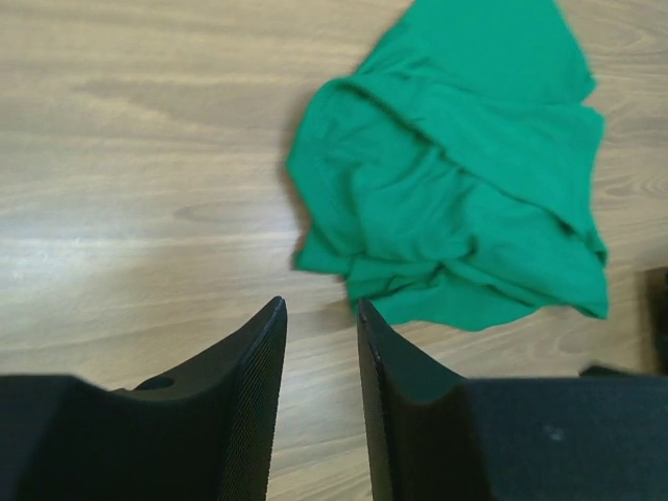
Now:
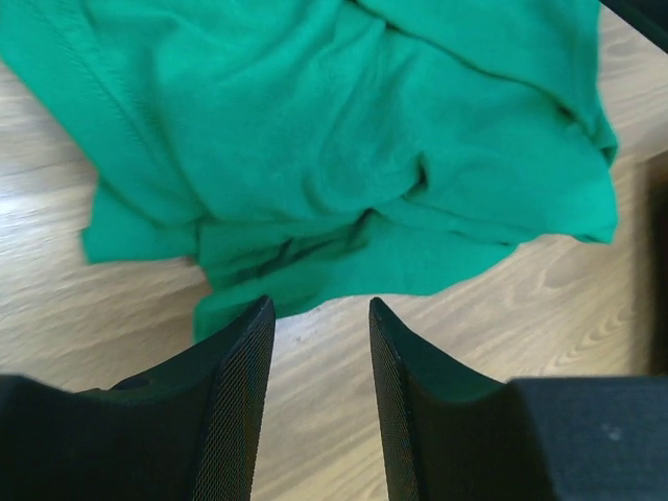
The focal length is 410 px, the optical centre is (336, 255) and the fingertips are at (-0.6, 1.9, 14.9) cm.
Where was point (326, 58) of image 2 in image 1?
[426, 183]
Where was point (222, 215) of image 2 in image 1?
[371, 252]
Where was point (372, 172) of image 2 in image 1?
[446, 240]
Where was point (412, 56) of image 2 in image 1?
[472, 186]
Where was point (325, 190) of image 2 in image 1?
[422, 246]
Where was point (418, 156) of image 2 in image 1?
[471, 235]
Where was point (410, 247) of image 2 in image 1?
[461, 294]
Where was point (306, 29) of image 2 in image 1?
[419, 169]
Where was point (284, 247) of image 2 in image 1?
[390, 280]
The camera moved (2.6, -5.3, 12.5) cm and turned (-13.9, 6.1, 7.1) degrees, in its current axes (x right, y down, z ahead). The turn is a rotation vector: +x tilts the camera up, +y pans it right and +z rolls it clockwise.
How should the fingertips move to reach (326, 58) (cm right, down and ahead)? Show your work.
In image 1: (426, 183)
Lens distortion: small
Without the rotation = (426, 183) rotated by (13.9, -6.1, -7.1) degrees = (370, 67)
Shift in x = 370 − 326 = 44 px
Pixels from centre = 370 − 336 = 34 px
Depth = (focal length × move right − pixels from centre × move ahead) / shift = (410 × 2.6 − 34 × 12.5) / 44 = (1066 − 425) / 44 = 641 / 44 = 14.6 cm
Right of the camera = (x − centre x) × depth / focal length = (326 − 336) × 14.6 / 410 = -0.4 cm
Down from the camera = (y − centre y) × depth / focal length = (58 − 255) × 14.6 / 410 = -7.0 cm
From the fingertips = (right, down, depth) − fingertips = (-0.4, -7.0, 14.6) − (-0.6, 1.9, 14.9) = (0.2, -8.9, -0.3) cm
Would the fingertips close on that exact spot? no
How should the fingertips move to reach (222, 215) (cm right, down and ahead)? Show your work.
In image 1: (371, 252)
Lens distortion: small
Without the rotation = (371, 252) rotated by (13.9, -6.1, -7.1) degrees = (321, 149)
Shift in x = 321 − 222 = 99 px
Pixels from centre = 321 − 336 = -15 px
Depth = (focal length × move right − pixels from centre × move ahead) / shift = (410 × 2.6 − (-15) × 12.5) / 99 = (1066 − (-187.5)) / 99 = 1253.5 / 99 = 12.7 cm
Right of the camera = (x − centre x) × depth / focal length = (222 − 336) × 12.7 / 410 = -3.5 cm
Down from the camera = (y − centre y) × depth / focal length = (215 − 255) × 12.7 / 410 = -1.2 cm
From the fingertips = (right, down, depth) − fingertips = (-3.5, -1.2, 12.7) − (-0.6, 1.9, 14.9) = (-2.9, -3.1, -2.2) cm
Would the fingertips close on that exact spot? no
